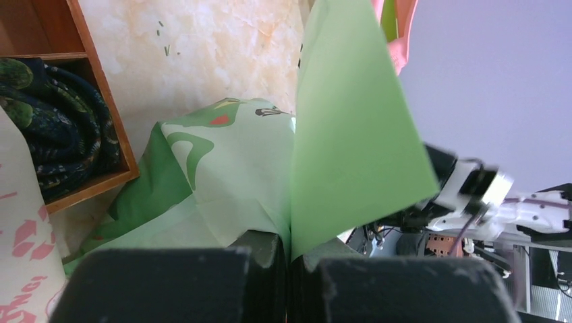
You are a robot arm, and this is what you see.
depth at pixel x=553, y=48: 71.7 cm
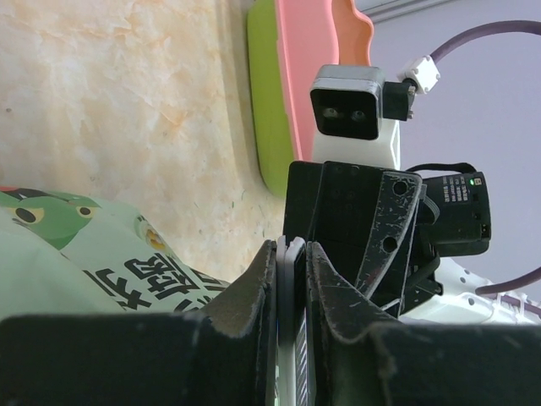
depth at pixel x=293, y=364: 11.7 cm
